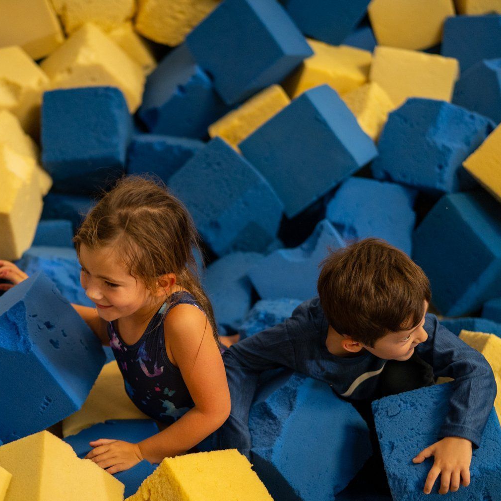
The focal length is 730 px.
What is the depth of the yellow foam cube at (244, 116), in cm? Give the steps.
Endpoints: (211, 137), (282, 88)
Real span ≈ 37.6 cm
Span in pixels = sqrt((282 - 211)^2 + (137 - 88)^2) = 86 px
Depth = focal length * real span / span in pixels = 730 * 37.6 / 86 = 319.2 cm
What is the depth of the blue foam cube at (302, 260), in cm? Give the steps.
Endpoints: (259, 296), (344, 241)
Real span ≈ 37.0 cm
Span in pixels = sqrt((344 - 259)^2 + (296 - 241)^2) = 101 px
Depth = focal length * real span / span in pixels = 730 * 37.0 / 101 = 267.4 cm
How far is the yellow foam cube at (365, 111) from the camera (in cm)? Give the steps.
Endpoints: (345, 93), (376, 140)
Real span ≈ 24.1 cm
Span in pixels = sqrt((376 - 345)^2 + (140 - 93)^2) = 56 px
Depth = focal length * real span / span in pixels = 730 * 24.1 / 56 = 314.2 cm
